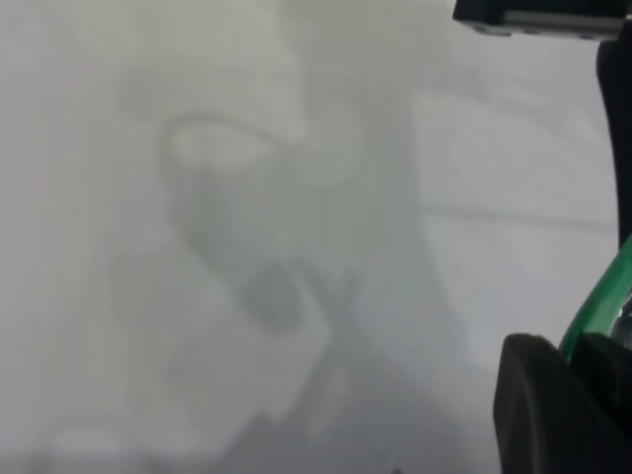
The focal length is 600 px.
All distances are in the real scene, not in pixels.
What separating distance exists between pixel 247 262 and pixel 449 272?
0.338 ft

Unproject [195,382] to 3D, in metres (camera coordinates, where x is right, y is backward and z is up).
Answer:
(-0.049, -0.235, -0.054)

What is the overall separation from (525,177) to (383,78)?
0.321 ft

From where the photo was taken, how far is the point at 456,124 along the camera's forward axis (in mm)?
340

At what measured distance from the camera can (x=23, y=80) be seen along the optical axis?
10.12 inches

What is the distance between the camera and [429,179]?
0.32 metres

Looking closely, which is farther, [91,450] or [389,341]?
[389,341]

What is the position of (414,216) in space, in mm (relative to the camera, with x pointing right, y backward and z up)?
(46, -305, 14)

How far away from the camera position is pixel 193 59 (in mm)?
293

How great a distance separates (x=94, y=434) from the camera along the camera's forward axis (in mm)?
217

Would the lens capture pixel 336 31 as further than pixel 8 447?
Yes

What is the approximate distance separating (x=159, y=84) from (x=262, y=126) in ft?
0.17

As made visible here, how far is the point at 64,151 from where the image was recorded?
252 millimetres

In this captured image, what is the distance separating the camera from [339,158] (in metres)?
0.30

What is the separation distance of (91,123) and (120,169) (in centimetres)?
2.4

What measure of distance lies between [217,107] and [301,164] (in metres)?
0.05

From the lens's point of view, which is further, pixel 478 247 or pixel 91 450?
pixel 478 247

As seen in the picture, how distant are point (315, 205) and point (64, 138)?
0.11 m

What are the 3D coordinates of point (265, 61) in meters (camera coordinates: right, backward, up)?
(-0.029, -0.308, 0.093)

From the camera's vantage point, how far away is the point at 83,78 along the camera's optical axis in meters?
0.27

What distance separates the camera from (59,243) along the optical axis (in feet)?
0.78
